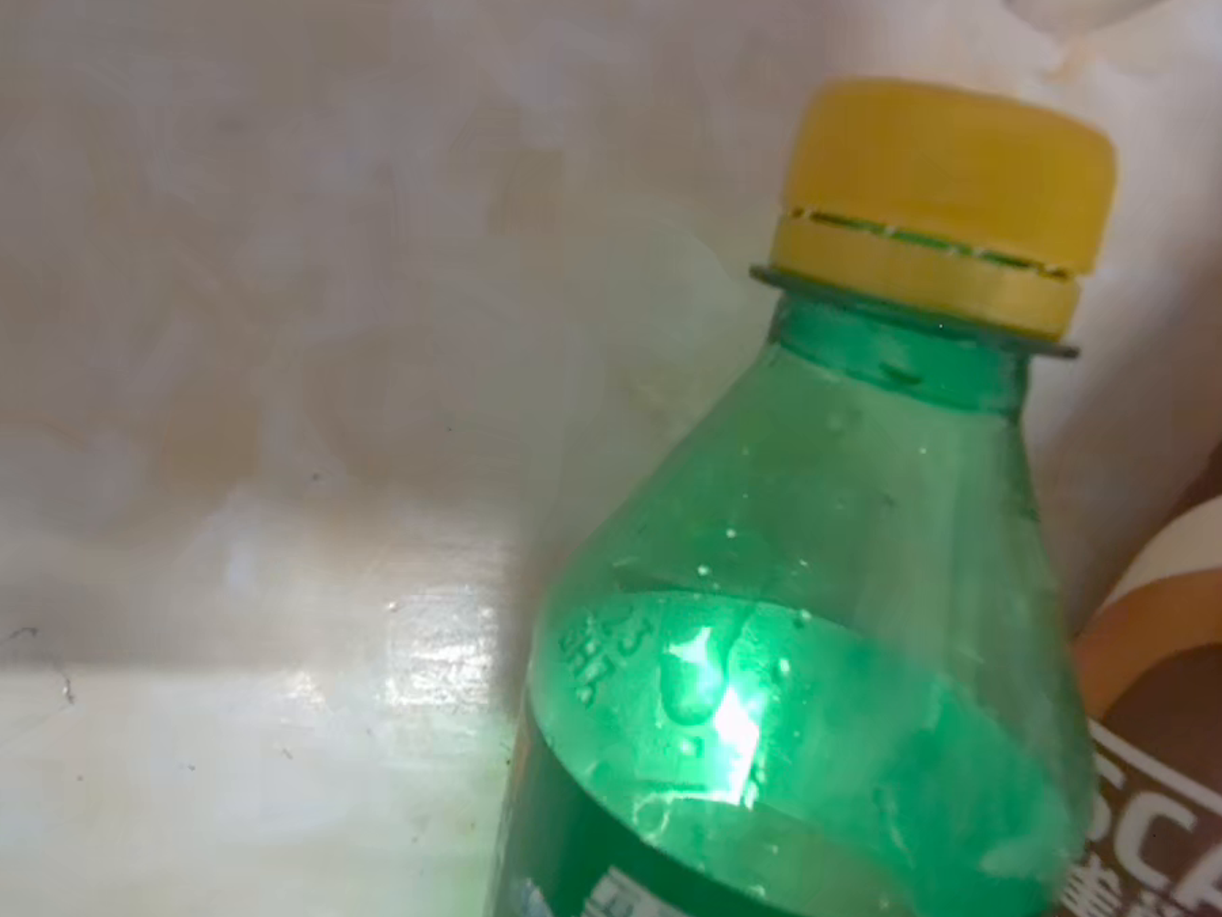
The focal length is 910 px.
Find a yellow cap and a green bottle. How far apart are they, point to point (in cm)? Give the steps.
Yellow cap: at (947, 199), depth ≈ 8.2 cm
Green bottle: at (801, 787), depth ≈ 8.0 cm
Gap across the image ≈ 5.1 cm
Depth gap = 8.2 - 8.0 = 0.2 cm
Straight-line distance = sqrt(gap across the image^2 + depth gap^2) = sqrt(5.1^2 + 0.2^2) = 5.1 cm
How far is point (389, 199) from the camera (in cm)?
11.2
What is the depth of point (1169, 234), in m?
0.128
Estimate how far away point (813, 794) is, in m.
0.079
